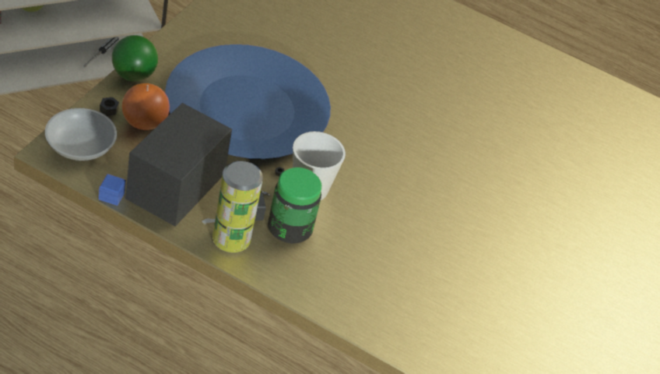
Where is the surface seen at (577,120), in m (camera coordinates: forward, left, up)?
(2.042, -0.407, 0.109)

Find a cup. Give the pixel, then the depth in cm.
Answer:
(319, 157), 181.9 cm

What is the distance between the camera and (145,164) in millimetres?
1681

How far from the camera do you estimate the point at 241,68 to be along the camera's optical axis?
6.468 feet

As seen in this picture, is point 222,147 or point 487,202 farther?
point 487,202

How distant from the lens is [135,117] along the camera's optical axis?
1.811 meters

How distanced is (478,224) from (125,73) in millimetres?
576

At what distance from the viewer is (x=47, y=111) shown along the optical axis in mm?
3052

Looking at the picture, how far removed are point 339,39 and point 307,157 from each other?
1.094 feet

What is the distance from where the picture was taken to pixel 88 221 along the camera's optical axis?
2.832 meters

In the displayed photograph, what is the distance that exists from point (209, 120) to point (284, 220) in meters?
0.181

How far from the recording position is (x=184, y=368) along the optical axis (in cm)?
260.2

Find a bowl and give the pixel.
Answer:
(80, 133)

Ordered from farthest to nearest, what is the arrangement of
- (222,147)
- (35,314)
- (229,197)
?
(35,314), (222,147), (229,197)

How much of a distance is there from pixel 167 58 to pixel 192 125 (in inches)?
10.46

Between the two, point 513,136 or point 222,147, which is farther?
point 513,136

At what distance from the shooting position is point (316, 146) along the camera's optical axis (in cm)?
180.9

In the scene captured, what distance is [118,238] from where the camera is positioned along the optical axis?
2815 millimetres

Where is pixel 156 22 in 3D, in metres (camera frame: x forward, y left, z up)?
(3.138, 0.439, 0.413)
